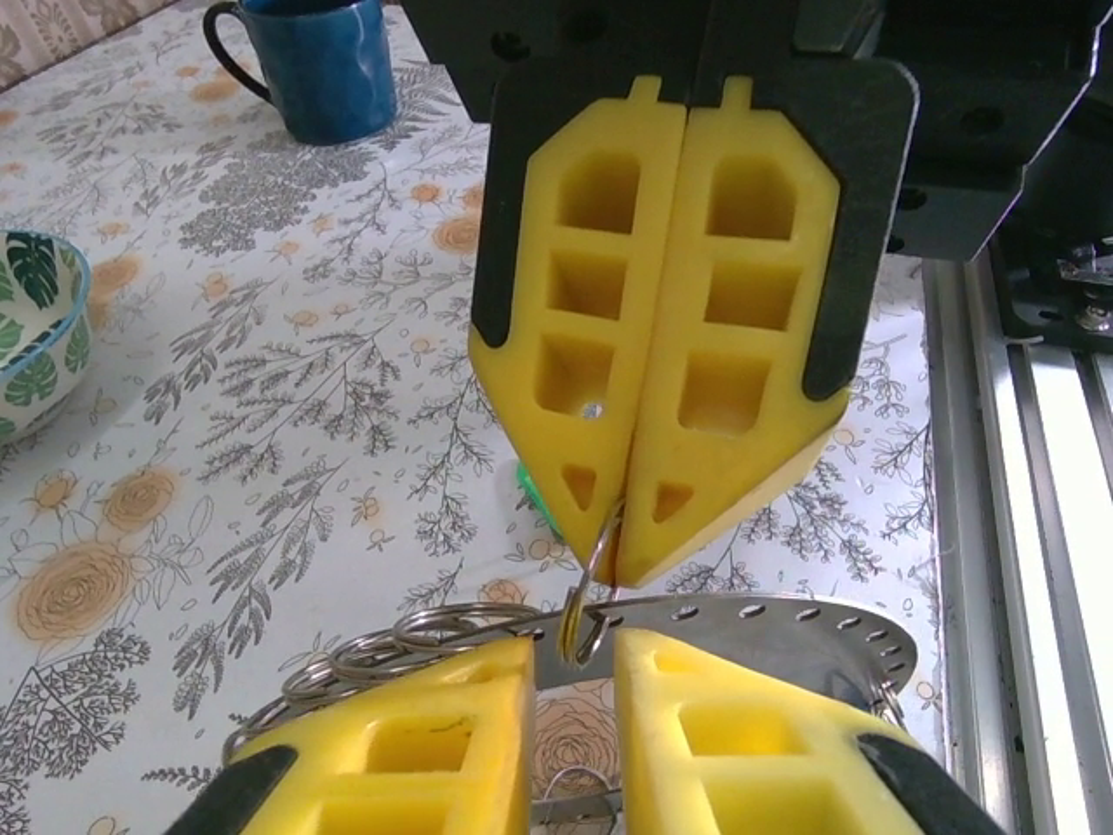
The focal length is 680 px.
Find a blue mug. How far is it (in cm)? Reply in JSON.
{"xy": [322, 51], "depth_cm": 42.3}
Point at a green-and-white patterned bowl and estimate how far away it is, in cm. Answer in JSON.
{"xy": [44, 270], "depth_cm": 31.6}
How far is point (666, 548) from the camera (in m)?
0.09
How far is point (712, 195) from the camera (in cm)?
8.4
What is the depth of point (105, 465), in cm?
29.2
